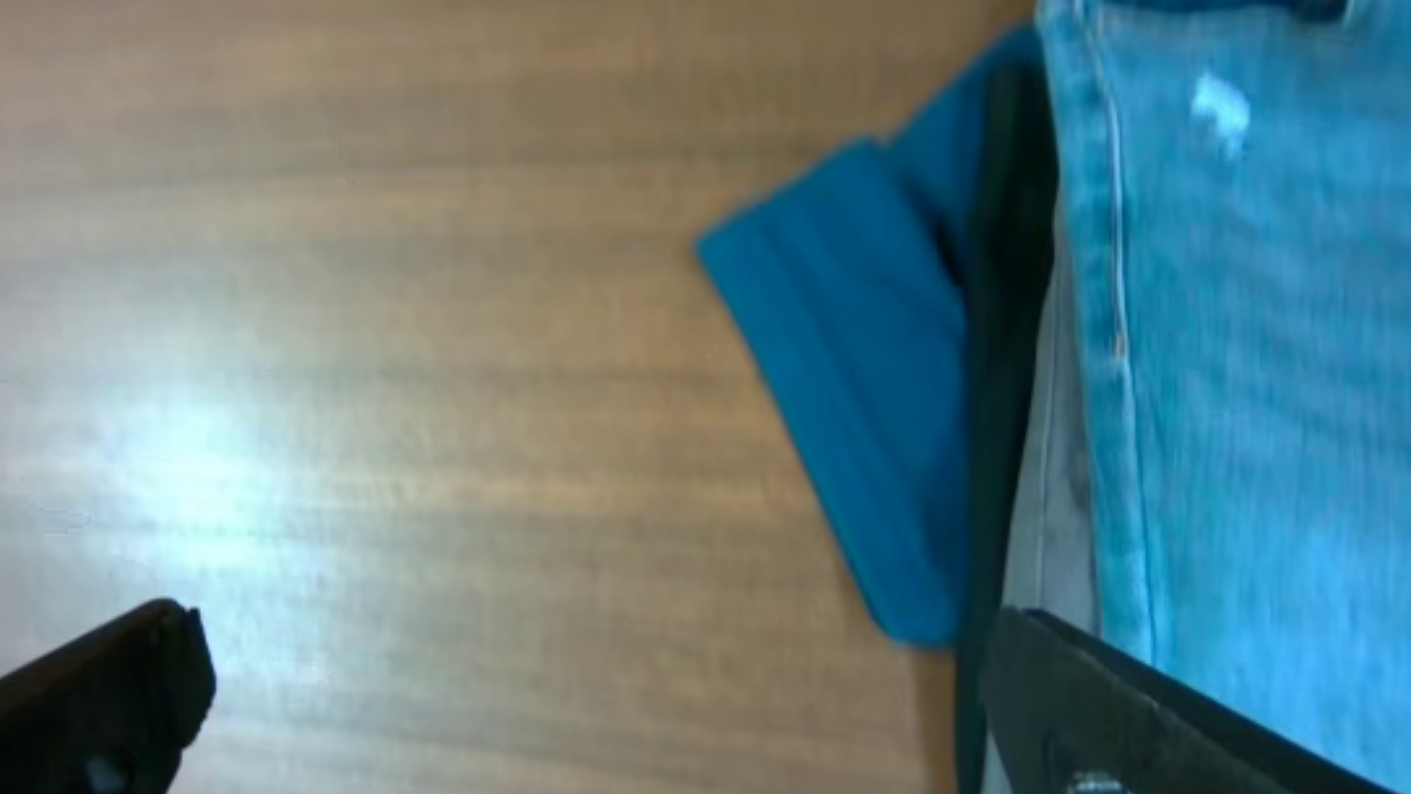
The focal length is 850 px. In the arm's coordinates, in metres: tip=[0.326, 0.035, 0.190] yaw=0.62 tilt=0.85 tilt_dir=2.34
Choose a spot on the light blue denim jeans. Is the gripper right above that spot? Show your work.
Light blue denim jeans: pixel (1237, 9)
Where the gripper would land: (698, 684)
Offset right in the image ~ 0.209 m
Offset up in the image ~ 0.229 m
Image right, in the arm's axes = (cos(yaw), sin(yaw)) = (cos(0.62), sin(0.62)) = (0.814, 0.581)
Image up, in the arm's axes = (-sin(yaw), cos(yaw)) = (-0.581, 0.814)
Move = offset right * image right + offset up * image up = 0.209 * (0.814, 0.581) + 0.229 * (-0.581, 0.814) = (0.037, 0.308) m
Target = tip + move = (0.326, 0.035) + (0.037, 0.308) = (0.363, 0.343) m
Length of the move = sqrt(0.037**2 + 0.308**2) = 0.310 m
Lined up (within 0.02 m)? 0.310 >= 0.02, so no
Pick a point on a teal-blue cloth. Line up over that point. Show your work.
Teal-blue cloth: pixel (839, 261)
Where the gripper would land: (698, 684)
Offset right in the image ~ 0.059 m
Offset up in the image ~ 0.146 m
Image right, in the arm's axes = (cos(yaw), sin(yaw)) = (cos(0.62), sin(0.62)) = (0.814, 0.581)
Image up, in the arm's axes = (-sin(yaw), cos(yaw)) = (-0.581, 0.814)
Move = offset right * image right + offset up * image up = 0.059 * (0.814, 0.581) + 0.146 * (-0.581, 0.814) = (-0.037, 0.153) m
Target = tip + move = (0.326, 0.035) + (-0.037, 0.153) = (0.289, 0.188) m
Length of the move = sqrt((-0.037)**2 + 0.153**2) = 0.157 m
Lined up before moving (within 0.02 m)? 0.157 >= 0.02, so no
